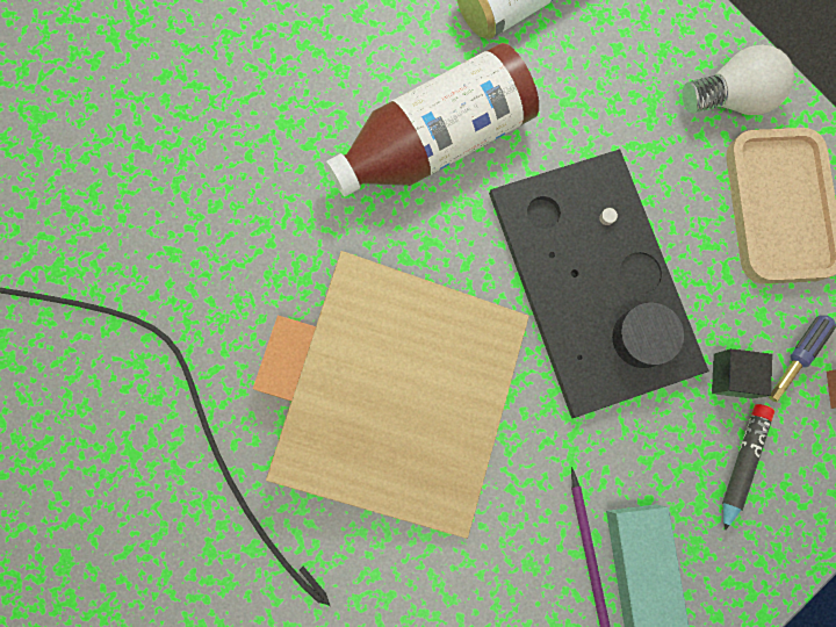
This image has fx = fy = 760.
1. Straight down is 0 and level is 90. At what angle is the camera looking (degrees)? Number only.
10
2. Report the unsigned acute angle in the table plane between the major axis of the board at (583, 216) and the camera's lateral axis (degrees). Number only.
71
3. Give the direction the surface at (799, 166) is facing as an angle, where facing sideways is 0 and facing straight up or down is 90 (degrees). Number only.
90
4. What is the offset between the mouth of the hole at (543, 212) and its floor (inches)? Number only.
0.3
